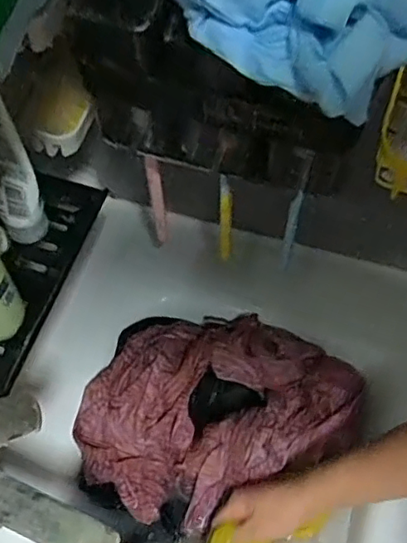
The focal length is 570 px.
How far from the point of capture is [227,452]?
580mm

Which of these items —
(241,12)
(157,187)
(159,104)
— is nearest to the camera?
(241,12)

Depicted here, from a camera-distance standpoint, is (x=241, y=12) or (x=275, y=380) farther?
(x=275, y=380)

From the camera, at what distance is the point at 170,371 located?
596mm

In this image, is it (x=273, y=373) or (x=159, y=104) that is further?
(x=273, y=373)

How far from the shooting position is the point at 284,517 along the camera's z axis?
49.6 cm

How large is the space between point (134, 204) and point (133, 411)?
0.29 metres

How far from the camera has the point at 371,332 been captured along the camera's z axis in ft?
2.17

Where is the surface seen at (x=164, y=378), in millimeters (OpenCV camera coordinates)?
(-41, 116, 592)

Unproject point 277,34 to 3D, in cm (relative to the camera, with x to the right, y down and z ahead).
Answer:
(4.6, -13.4, 39.1)

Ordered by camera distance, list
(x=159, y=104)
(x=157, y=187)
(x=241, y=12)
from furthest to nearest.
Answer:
(x=157, y=187) → (x=159, y=104) → (x=241, y=12)

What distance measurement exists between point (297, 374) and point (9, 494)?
33.2cm

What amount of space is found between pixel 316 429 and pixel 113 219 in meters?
0.35

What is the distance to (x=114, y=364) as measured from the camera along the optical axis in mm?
624

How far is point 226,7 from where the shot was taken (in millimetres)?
393

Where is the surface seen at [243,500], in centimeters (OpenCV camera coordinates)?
(3.9, 22.8, 52.7)

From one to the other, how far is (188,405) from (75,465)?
0.14 m

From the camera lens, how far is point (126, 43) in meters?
0.45

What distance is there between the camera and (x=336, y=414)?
597 millimetres

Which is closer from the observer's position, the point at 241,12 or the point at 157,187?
the point at 241,12

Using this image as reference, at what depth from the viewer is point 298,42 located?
0.38m

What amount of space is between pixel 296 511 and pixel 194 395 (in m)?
0.18

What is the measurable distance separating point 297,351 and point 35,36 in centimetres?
38.0
